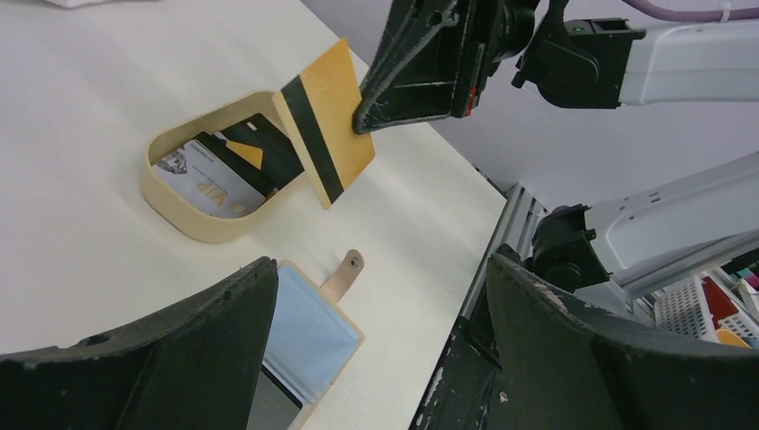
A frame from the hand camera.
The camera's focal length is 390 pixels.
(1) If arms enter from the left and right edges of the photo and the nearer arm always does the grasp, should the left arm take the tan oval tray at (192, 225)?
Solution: yes
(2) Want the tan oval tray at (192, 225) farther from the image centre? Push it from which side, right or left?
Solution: right
